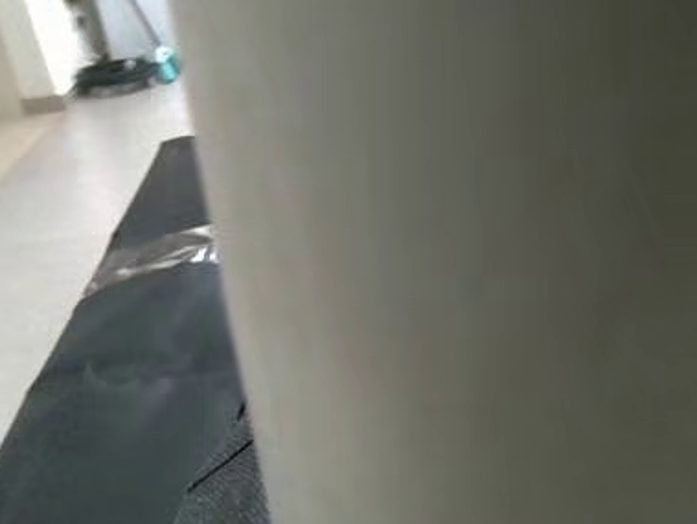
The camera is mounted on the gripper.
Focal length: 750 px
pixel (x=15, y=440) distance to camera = 35.7 cm.
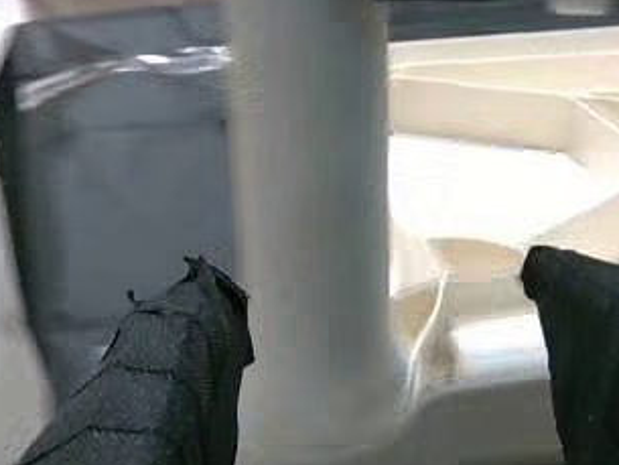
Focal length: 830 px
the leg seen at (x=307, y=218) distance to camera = 17.4 cm.
